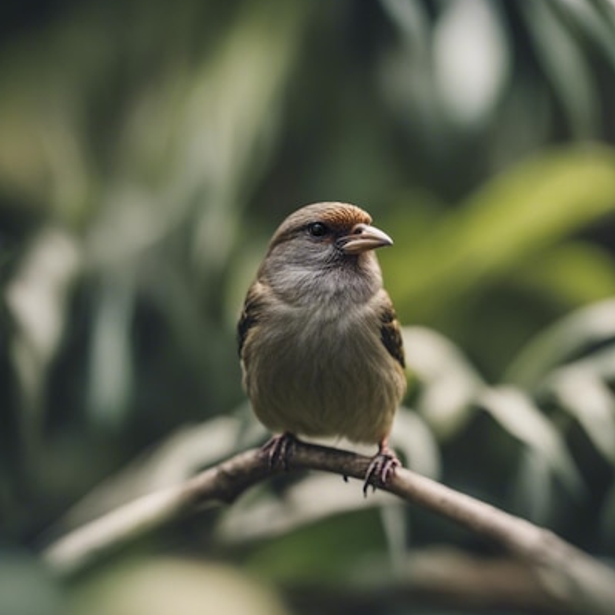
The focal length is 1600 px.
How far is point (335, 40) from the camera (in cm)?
79.0
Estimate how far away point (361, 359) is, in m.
0.536
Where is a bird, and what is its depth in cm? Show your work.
Location: (324, 338)
Edges: (312, 205), (346, 477)
Size in the image = sqrt((346 - 312)**2 + (477 - 205)**2) = 274 px
Real size ~ 9.2 cm
Distance = focal length * real size / size in the image = 1600 * 9.2 / 274 = 53.7 cm
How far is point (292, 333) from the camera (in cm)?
53.4
